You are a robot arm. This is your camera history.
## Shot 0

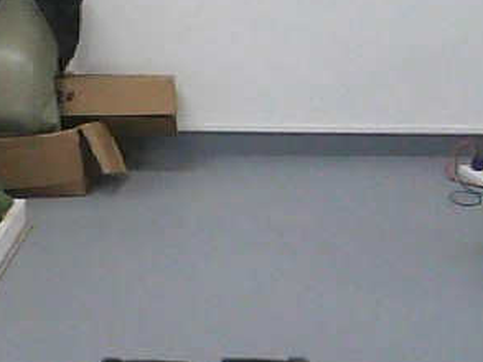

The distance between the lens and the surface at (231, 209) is 9.2 feet.
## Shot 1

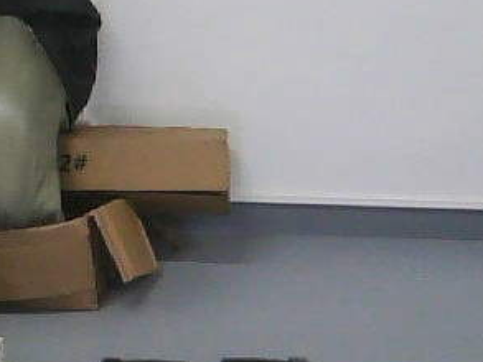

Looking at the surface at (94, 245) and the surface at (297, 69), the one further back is the surface at (297, 69).
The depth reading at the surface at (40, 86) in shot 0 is 9.3 feet.
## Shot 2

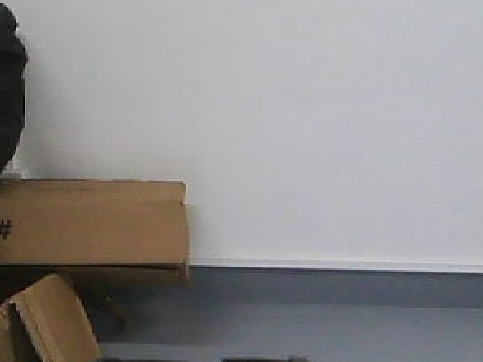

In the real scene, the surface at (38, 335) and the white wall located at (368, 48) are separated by 3.2 feet, point to point.
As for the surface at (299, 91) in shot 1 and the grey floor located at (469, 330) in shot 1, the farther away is the surface at (299, 91) in shot 1.
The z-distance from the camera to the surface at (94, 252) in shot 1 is 6.5 feet.
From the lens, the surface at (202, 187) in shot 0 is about 9.9 feet away.
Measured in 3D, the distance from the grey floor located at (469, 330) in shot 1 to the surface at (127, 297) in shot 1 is 2.8 feet.
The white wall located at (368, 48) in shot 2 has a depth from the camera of 6.3 feet.
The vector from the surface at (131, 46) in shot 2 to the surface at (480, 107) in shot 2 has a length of 2.7 feet.
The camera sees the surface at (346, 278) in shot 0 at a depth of 7.6 feet.
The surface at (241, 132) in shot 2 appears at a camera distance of 6.5 feet.
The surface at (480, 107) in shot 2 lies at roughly 6.4 feet from the camera.
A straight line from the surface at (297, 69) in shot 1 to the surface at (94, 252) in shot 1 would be 2.6 feet long.
